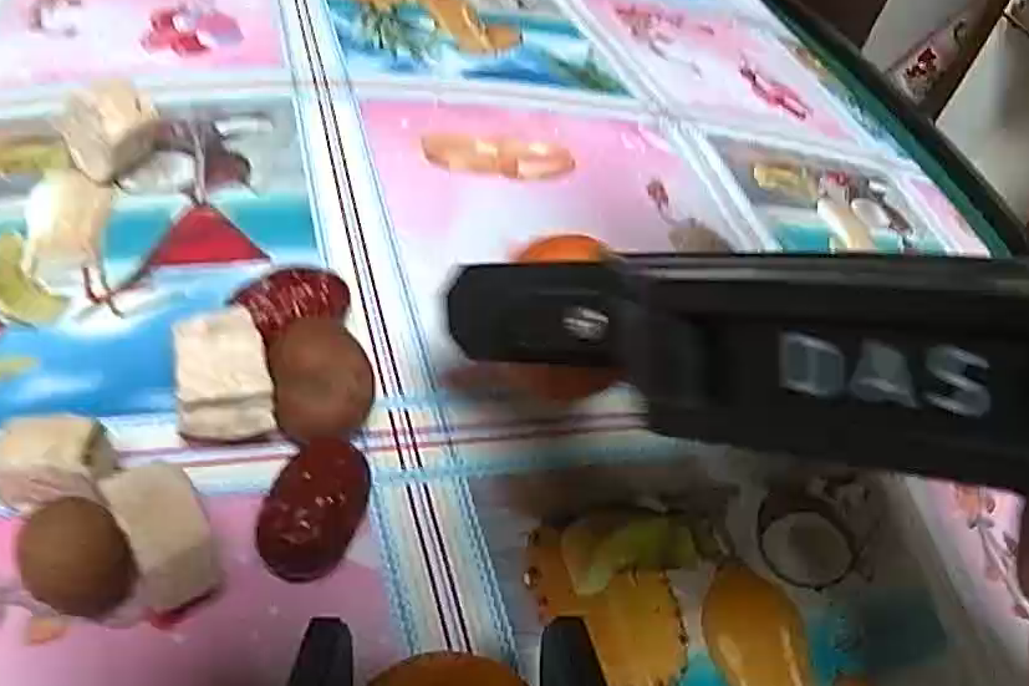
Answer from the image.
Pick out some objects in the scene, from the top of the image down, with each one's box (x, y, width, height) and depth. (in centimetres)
- beige cube: [60, 80, 99, 104]; 18.1 cm
- red date: [230, 266, 121, 76]; 16.6 cm
- beige cube: [173, 305, 102, 137]; 14.3 cm
- brown round longan: [269, 317, 108, 127]; 14.9 cm
- red date: [254, 437, 117, 144]; 13.9 cm
- beige cube: [100, 463, 123, 151]; 12.1 cm
- brown round longan: [15, 497, 123, 122]; 11.8 cm

